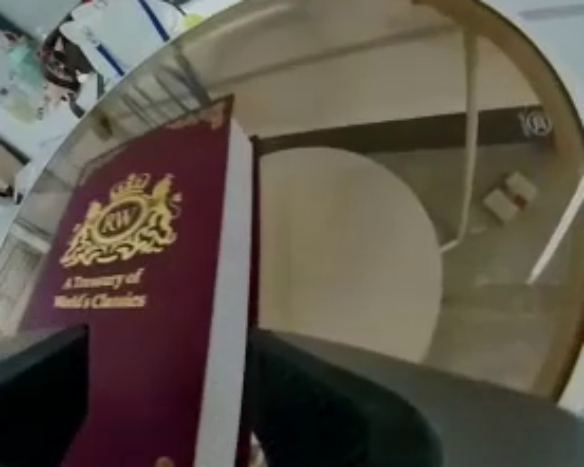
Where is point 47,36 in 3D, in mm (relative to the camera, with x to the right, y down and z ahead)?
(-704, -597, 653)

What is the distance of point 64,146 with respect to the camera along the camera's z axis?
1.356 feet

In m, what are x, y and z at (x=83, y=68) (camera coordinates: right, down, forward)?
(-0.616, -0.510, 0.752)

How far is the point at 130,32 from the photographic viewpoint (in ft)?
1.681

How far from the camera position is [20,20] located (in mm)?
688

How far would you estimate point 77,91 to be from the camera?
756 mm

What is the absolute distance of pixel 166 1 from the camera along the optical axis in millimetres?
491

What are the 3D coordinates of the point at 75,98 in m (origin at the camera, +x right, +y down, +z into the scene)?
(-0.626, -0.401, 0.741)

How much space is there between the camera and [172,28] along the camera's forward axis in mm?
513

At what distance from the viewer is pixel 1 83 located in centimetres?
77.9

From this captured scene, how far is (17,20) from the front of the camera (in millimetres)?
689

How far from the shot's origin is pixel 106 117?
17.78 inches
